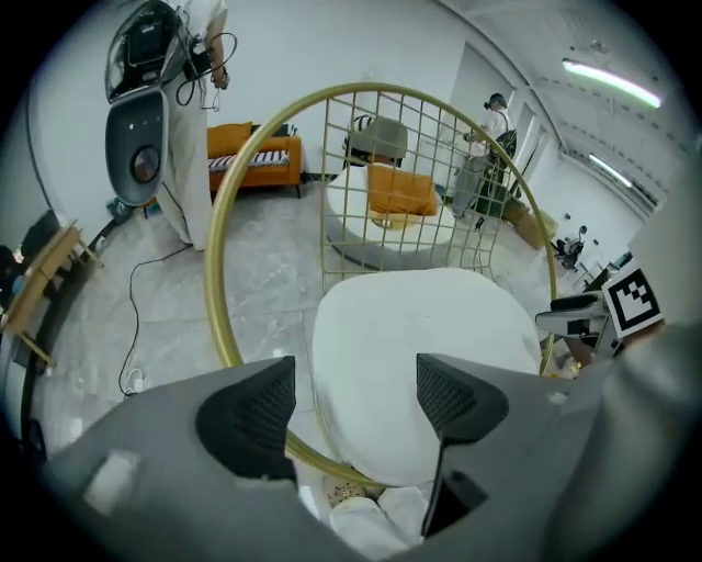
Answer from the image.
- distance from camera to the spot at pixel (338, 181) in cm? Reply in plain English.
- 99.5 centimeters from the camera.
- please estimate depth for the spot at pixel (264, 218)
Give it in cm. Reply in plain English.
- Approximately 116.6 centimeters.
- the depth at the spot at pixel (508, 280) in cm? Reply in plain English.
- I'd estimate 126.0 centimeters.
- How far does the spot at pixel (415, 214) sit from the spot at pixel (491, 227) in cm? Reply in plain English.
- Roughly 206.2 centimeters in a straight line.
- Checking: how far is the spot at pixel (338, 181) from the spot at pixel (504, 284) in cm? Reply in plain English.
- About 162.3 centimeters apart.
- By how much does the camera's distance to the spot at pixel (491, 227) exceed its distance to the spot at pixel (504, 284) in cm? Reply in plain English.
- 94.3 centimeters farther.
